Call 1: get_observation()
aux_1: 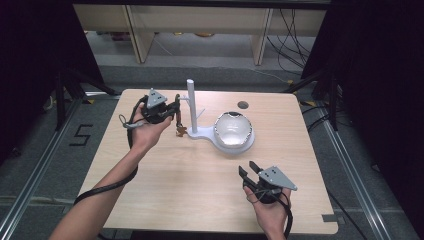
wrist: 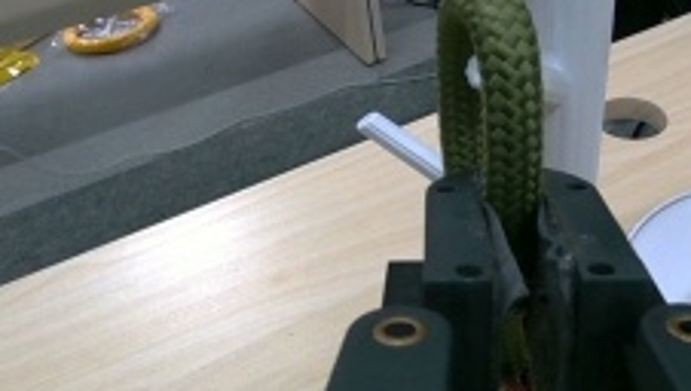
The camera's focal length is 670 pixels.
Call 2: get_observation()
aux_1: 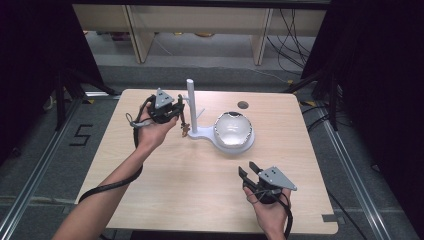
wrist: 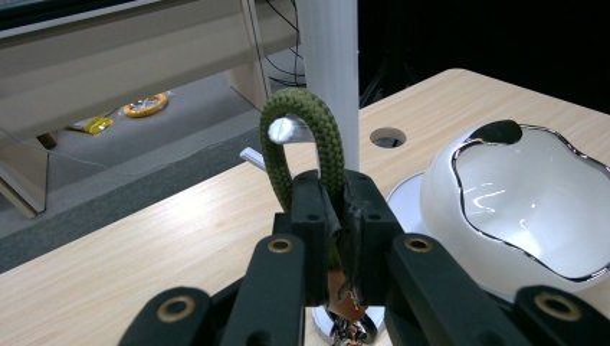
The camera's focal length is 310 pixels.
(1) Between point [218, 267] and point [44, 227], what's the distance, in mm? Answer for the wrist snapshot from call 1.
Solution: Around 1229 mm.
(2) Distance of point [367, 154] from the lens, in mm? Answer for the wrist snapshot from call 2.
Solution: Around 414 mm.
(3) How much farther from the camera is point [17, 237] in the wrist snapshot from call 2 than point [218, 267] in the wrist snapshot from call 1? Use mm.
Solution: 883 mm.
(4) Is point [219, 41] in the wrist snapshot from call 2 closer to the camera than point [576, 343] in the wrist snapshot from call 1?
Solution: No.
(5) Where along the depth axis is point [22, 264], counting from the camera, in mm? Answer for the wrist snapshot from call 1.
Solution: Around 1409 mm.
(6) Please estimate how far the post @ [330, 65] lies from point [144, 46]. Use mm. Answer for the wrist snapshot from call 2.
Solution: Around 1412 mm.
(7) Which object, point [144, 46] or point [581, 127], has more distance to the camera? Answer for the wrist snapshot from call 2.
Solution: Point [144, 46].
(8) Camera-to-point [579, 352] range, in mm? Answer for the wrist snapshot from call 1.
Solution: Around 78 mm.
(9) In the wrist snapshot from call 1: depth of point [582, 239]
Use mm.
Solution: Around 84 mm.
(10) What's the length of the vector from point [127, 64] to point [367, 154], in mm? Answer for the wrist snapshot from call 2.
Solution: Around 1238 mm.
